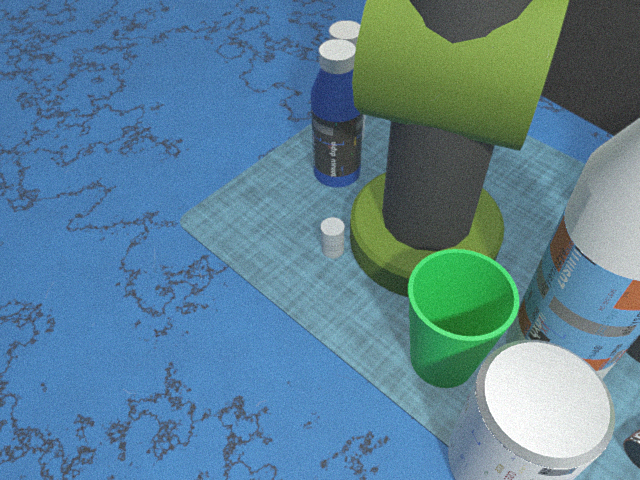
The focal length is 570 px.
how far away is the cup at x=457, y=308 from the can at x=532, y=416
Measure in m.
0.137 m

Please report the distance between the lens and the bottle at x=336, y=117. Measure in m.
0.498 m

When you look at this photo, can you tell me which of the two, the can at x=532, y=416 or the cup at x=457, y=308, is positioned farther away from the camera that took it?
the cup

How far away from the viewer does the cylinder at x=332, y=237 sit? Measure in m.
0.489 m

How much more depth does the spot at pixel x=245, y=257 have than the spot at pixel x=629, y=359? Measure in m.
0.070 m

